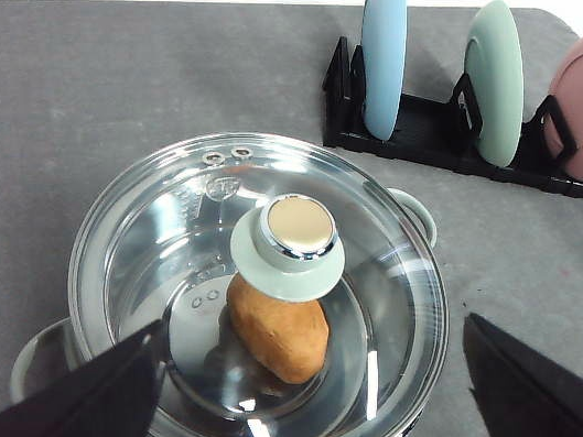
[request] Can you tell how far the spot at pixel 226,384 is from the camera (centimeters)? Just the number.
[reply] 38.7
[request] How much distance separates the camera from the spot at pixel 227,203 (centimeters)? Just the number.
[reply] 40.2
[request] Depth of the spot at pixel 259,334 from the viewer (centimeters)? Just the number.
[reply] 36.0
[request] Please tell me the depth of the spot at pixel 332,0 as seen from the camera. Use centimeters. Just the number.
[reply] 83.7
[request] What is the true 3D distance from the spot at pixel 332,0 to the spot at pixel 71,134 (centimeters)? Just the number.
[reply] 50.4
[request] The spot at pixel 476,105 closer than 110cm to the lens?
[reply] Yes.
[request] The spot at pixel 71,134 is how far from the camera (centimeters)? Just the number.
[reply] 54.2
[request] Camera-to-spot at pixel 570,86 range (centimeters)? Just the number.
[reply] 64.7
